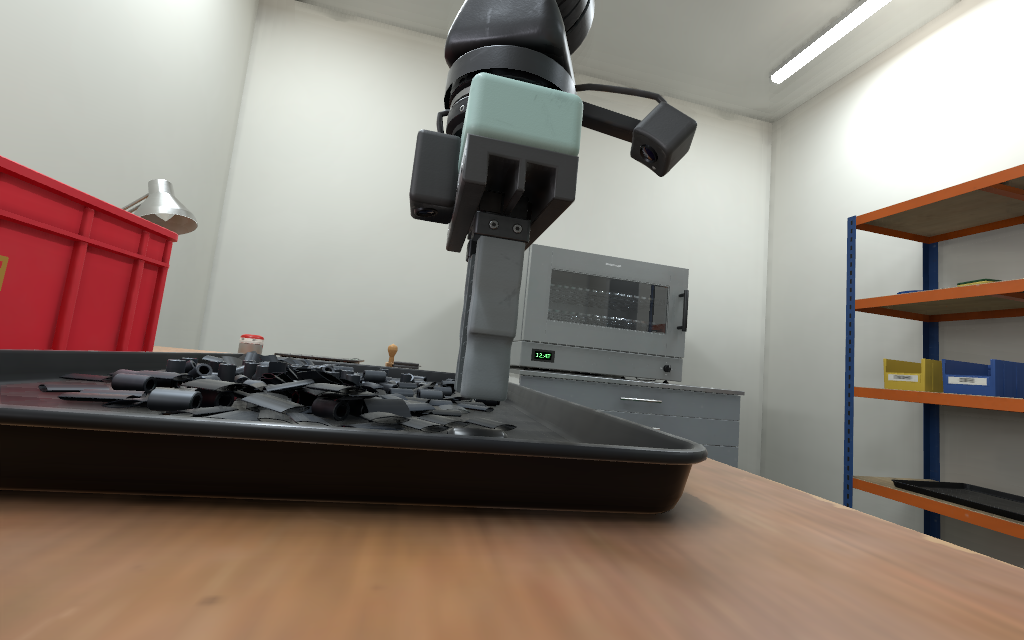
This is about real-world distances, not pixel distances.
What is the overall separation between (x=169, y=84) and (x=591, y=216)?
2121mm

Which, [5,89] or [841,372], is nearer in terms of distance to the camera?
[5,89]

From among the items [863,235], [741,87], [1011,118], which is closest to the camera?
[1011,118]

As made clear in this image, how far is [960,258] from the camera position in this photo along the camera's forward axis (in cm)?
187.7

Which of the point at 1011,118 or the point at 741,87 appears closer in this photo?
the point at 1011,118

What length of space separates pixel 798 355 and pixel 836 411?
397 millimetres

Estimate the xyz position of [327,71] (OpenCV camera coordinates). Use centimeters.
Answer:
(-103.7, -139.7, 237.8)

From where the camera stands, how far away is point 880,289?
7.186 ft

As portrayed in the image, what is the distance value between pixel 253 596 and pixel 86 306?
1.623 ft

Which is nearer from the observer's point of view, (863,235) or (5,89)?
(5,89)

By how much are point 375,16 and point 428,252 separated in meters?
1.389

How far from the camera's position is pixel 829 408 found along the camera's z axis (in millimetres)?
2381

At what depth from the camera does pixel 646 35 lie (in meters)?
2.374

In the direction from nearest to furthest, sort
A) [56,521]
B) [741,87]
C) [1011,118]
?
[56,521]
[1011,118]
[741,87]

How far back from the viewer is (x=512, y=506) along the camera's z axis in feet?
0.463

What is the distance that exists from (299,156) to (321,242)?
1.599 feet

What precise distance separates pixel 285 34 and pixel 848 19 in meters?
2.931

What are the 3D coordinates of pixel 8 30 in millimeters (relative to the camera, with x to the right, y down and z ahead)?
(-1236, -711, 1039)

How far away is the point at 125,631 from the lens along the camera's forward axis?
0.068 m

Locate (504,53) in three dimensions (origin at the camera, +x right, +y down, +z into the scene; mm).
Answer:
(-3, -122, 194)

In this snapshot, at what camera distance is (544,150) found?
6.72 inches

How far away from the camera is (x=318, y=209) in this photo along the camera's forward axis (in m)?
2.308

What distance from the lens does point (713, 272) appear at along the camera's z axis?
9.300 ft
